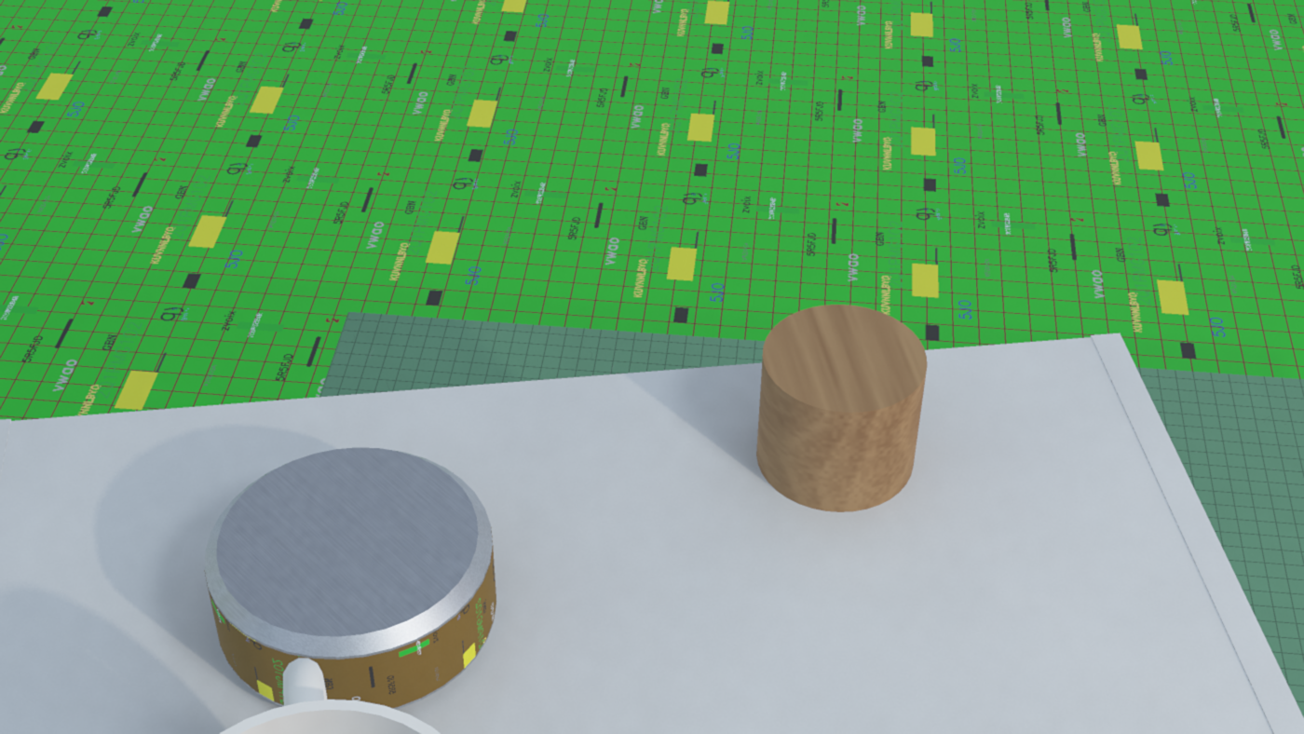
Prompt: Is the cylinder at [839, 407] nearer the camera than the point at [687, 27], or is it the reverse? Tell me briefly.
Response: The cylinder at [839, 407] is closest.

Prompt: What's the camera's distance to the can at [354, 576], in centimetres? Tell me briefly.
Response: Around 55.7 cm.

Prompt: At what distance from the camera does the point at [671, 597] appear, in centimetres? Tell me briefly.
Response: 59.8 cm or so.

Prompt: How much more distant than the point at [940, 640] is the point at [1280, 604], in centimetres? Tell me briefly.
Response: Something like 47.8 cm.

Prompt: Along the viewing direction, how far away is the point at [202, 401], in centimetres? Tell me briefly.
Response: Approximately 208.3 cm.

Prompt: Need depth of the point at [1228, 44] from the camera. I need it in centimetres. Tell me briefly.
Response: The depth is 265.0 cm.

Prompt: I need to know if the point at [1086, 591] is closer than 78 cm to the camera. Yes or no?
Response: yes

